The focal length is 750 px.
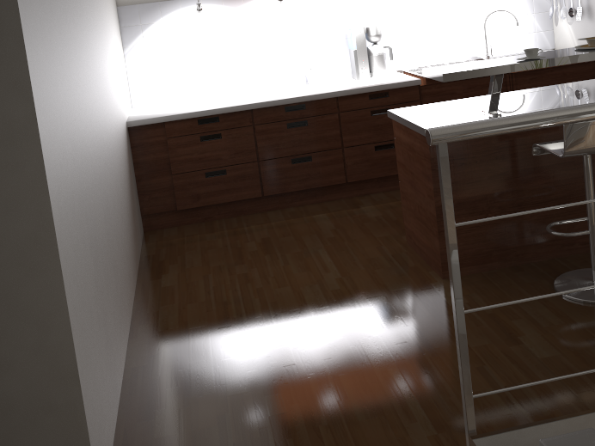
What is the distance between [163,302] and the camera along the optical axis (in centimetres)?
413

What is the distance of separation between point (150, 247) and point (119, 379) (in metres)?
1.81

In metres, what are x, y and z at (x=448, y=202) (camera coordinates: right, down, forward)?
(0.49, -0.07, 2.47)

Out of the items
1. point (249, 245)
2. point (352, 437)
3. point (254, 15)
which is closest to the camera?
point (352, 437)

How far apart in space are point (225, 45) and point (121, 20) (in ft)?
2.65

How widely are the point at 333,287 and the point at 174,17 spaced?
268 cm

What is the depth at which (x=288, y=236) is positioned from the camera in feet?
16.1

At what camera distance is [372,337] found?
3454 millimetres

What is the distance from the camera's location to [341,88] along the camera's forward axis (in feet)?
17.6

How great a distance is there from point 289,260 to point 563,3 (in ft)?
10.3

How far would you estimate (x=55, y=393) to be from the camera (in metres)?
2.42

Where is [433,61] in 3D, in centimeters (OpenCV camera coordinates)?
(111, -130, 599)

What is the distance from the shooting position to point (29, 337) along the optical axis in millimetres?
2355

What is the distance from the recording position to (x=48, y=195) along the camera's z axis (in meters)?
2.24

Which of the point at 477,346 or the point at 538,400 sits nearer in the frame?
the point at 538,400

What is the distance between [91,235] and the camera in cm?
297

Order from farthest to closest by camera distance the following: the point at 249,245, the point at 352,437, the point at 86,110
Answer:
the point at 249,245 → the point at 86,110 → the point at 352,437

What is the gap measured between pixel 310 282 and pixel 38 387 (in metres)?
1.94

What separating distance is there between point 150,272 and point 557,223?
232 centimetres

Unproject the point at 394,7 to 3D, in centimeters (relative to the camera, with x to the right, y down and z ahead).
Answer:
(78, -171, 582)

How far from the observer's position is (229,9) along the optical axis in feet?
18.5

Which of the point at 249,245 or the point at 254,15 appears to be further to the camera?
the point at 254,15

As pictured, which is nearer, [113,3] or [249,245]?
[249,245]
